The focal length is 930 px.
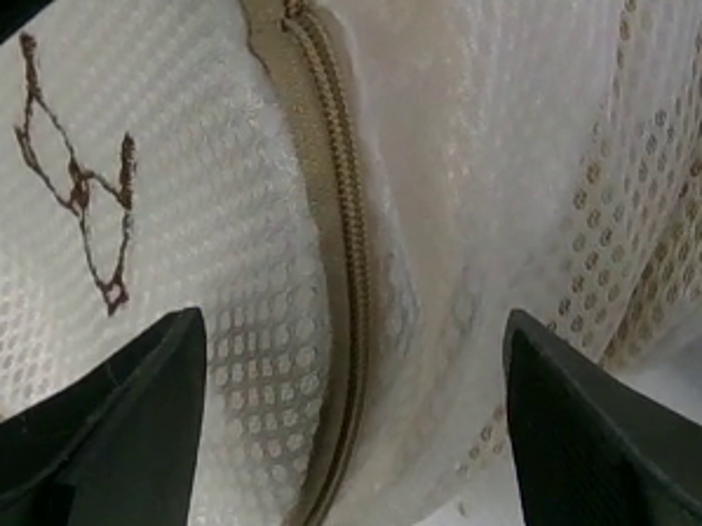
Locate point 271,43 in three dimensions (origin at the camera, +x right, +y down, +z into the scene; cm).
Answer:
(-1.1, -2.9, 12.1)

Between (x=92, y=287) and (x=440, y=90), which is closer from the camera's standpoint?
(x=440, y=90)

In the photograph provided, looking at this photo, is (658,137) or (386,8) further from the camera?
(658,137)

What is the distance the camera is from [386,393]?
14.0 cm

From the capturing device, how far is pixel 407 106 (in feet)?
0.42

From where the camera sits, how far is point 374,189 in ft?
0.41

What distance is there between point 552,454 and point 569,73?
0.07 metres

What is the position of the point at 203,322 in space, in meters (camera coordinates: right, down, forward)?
(-0.022, 0.009, 0.142)

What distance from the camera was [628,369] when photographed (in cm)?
19.7

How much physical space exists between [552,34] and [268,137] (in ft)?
0.17

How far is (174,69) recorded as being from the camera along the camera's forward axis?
0.14 m

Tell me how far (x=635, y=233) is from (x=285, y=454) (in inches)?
2.97

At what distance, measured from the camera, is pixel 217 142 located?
134 millimetres

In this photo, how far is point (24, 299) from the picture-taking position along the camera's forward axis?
21.7 cm

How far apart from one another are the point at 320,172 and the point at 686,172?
0.279 feet

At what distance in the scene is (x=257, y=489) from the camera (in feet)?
0.52

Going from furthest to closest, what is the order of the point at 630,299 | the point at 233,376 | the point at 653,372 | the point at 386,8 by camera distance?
the point at 653,372
the point at 630,299
the point at 233,376
the point at 386,8

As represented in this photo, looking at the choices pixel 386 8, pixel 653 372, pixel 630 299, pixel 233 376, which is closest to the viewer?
pixel 386 8

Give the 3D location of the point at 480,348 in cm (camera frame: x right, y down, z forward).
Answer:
(2.1, 1.4, 15.2)

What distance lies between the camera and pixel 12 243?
0.707ft

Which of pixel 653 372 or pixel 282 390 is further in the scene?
pixel 653 372

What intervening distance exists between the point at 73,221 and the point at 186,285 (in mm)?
47

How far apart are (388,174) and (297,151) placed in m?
0.01
